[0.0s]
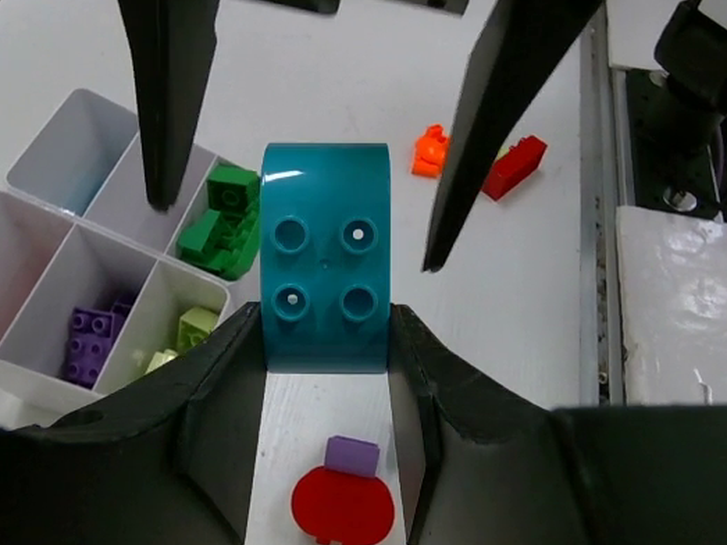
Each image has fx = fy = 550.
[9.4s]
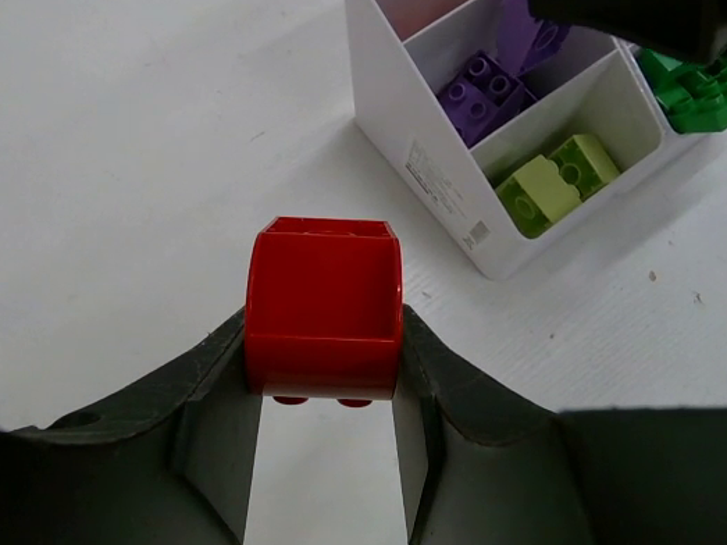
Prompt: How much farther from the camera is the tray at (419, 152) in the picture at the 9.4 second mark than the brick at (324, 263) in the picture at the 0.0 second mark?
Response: 15.2 centimetres

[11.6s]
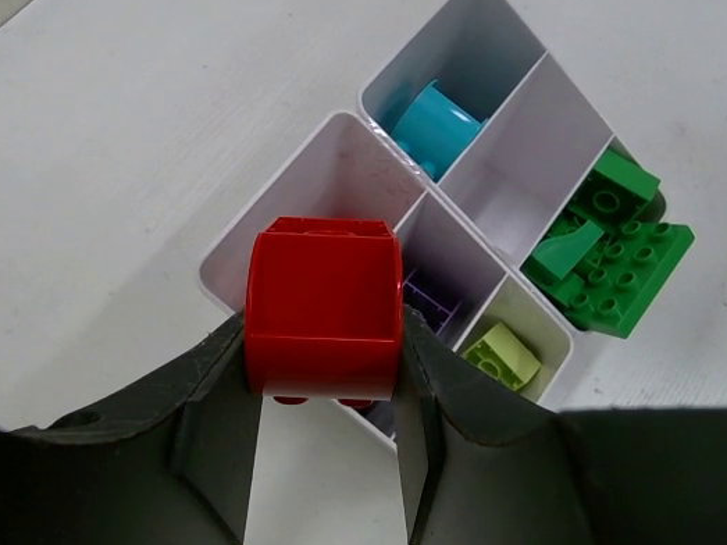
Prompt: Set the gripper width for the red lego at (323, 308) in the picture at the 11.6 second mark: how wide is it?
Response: 3.4 centimetres

